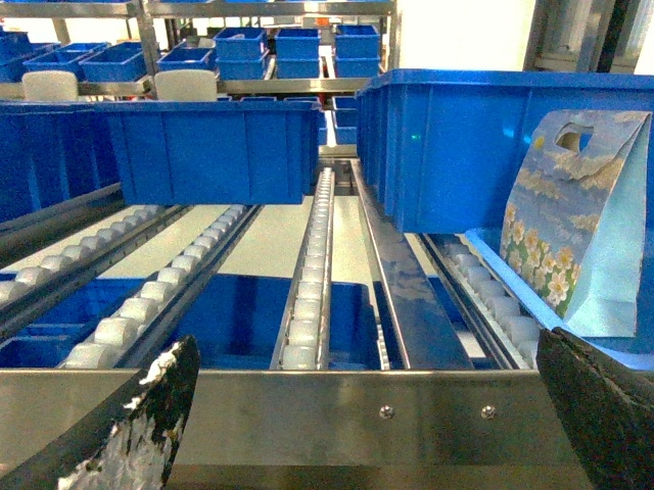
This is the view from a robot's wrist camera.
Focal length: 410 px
- From the wrist cam's point of view, where is the conveyor at (323,392) relative to the gripper's aim, horizontally and vertically? Answer in cm.
= 1.6 left, then 11.6 down
- How far are the tips of the gripper jaws from the bag? Answer in cm. Digits only.
= 24.6
- By how much should the gripper move forward to bring its tips level with the conveyor at (323,392)? Answer in cm. Digits only.
= 8.4
